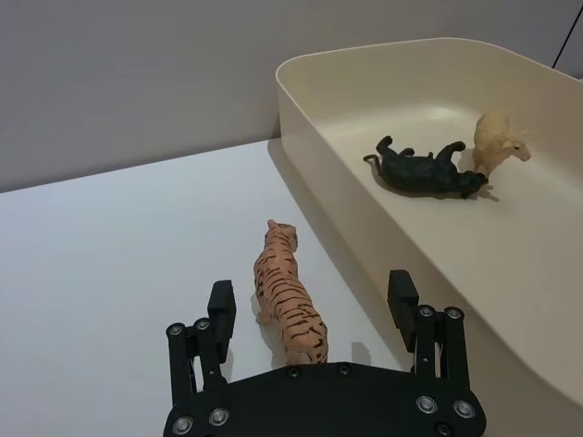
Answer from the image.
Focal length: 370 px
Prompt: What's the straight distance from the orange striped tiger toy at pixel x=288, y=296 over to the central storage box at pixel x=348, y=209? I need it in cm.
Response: 9.0

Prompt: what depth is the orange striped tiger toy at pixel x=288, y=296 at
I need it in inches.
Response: 6.7

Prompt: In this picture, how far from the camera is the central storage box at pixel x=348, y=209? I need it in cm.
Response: 23.9

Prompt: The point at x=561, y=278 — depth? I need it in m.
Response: 0.260

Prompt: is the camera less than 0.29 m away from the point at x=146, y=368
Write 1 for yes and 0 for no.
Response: 1

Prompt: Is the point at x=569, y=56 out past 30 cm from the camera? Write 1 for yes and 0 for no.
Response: 1

